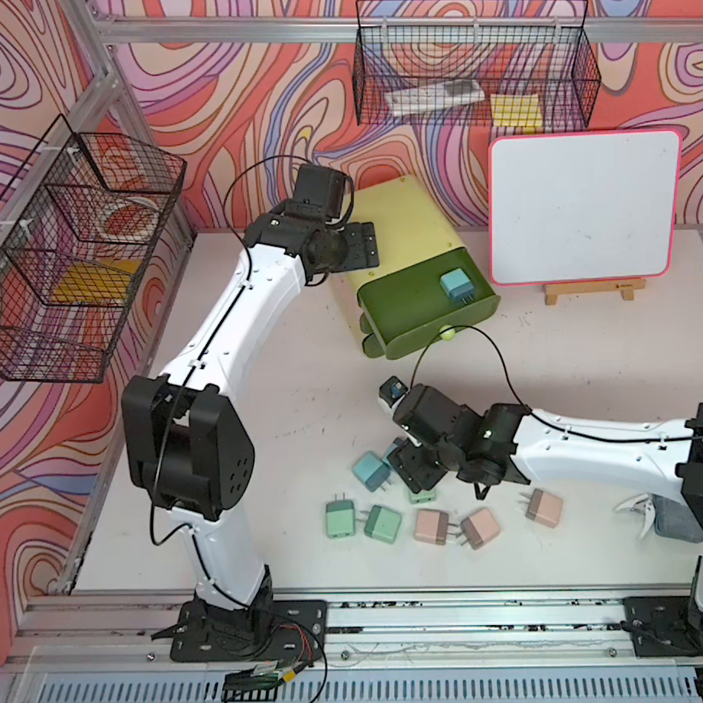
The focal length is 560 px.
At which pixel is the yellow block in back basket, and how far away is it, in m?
(529, 118), 0.844 m
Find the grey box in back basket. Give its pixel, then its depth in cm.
(438, 96), 90.8 cm
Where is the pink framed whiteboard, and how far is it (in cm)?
(565, 206), 102.3 cm
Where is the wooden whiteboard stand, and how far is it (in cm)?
(628, 285), 106.2 cm
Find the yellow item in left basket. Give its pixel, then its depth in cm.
(102, 283), 72.9 cm
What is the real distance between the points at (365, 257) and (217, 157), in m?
0.514
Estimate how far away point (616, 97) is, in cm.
103.0
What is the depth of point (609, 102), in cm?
102.6
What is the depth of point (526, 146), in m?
0.985
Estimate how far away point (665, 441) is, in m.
0.496
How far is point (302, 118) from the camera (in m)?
1.055
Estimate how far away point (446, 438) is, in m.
0.642
